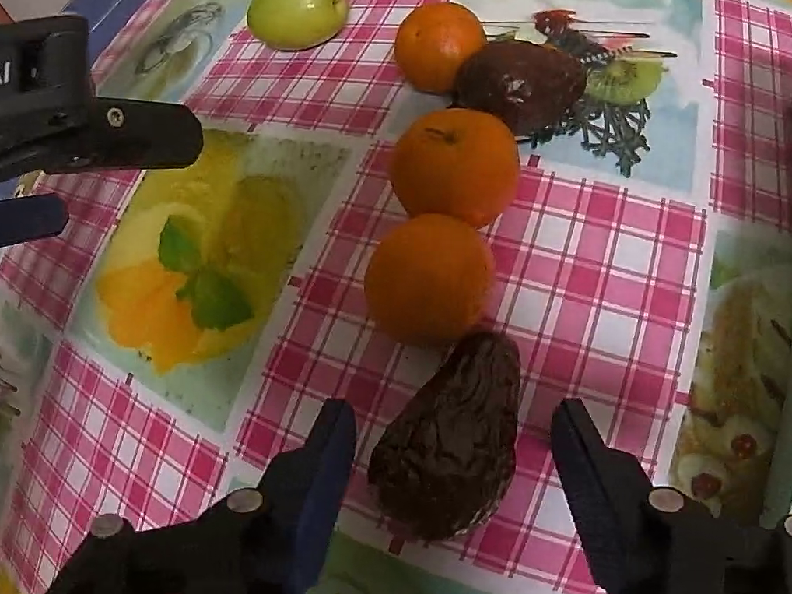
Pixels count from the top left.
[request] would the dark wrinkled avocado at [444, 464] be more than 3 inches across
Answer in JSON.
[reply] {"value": false}
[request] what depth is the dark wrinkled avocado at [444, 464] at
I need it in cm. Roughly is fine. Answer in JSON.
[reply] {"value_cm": 10}
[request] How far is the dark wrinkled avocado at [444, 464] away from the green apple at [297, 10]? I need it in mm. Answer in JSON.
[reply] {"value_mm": 189}
